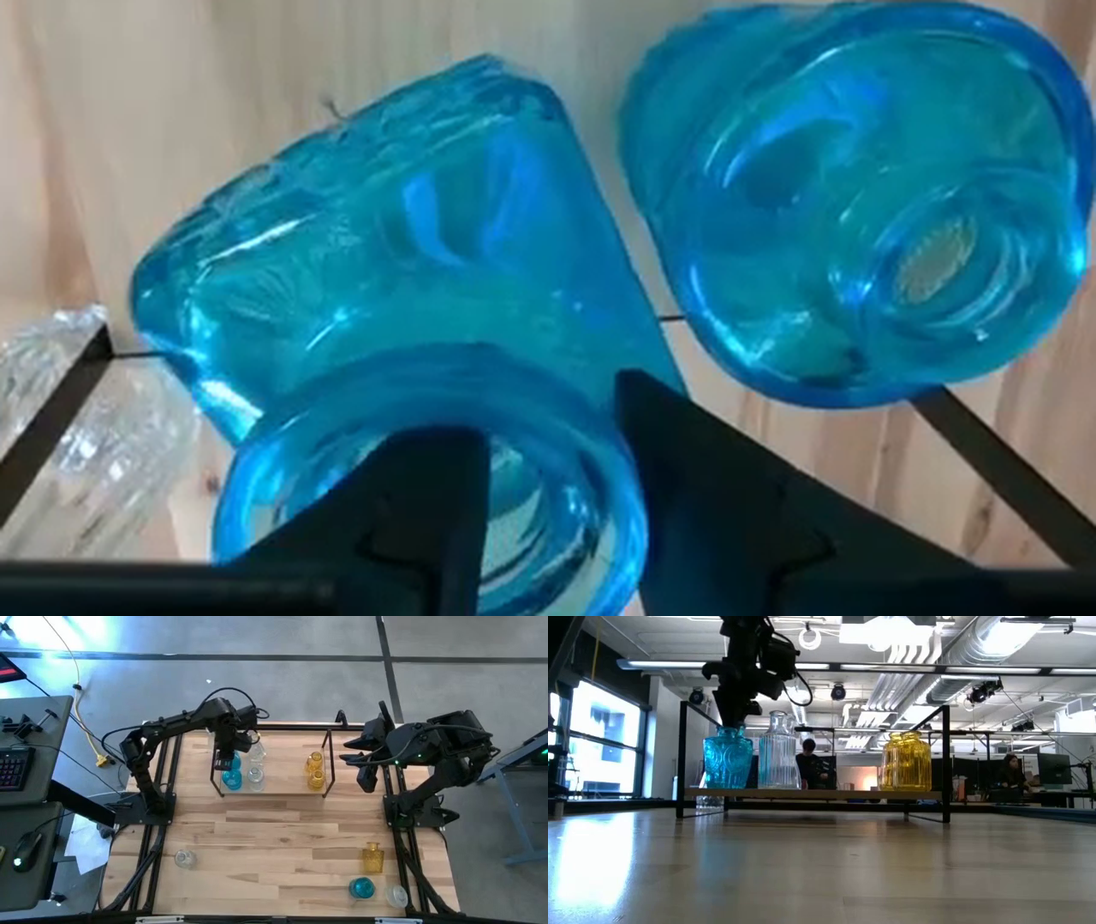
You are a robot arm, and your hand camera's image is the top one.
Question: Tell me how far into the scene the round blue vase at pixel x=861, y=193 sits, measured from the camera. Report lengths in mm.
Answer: ~114 mm.

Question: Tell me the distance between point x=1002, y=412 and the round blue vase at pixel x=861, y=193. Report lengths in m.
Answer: ~0.244 m.

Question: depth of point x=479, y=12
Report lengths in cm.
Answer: ~17.9 cm.

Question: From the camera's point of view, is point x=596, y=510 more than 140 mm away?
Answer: No.

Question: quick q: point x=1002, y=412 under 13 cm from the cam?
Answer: No.

